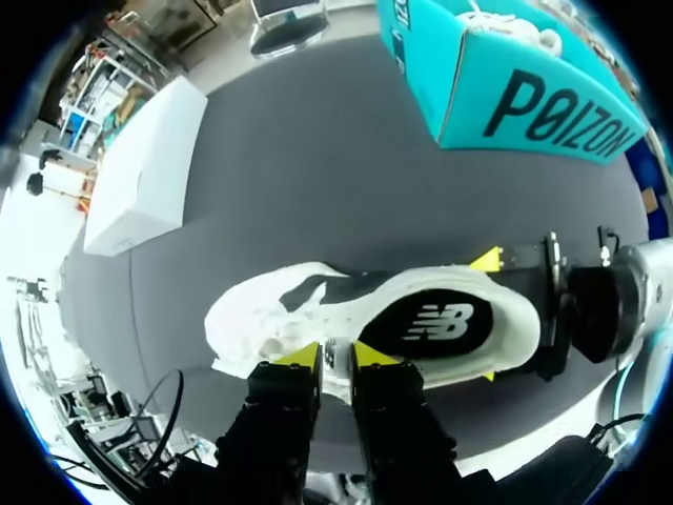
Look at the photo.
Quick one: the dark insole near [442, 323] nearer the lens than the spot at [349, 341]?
No
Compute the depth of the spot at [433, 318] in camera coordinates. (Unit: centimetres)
16.6
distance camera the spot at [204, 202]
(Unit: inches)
11.0
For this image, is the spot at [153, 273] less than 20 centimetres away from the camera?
No
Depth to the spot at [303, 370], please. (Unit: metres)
0.086
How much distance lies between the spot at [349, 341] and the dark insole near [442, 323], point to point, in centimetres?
9.2
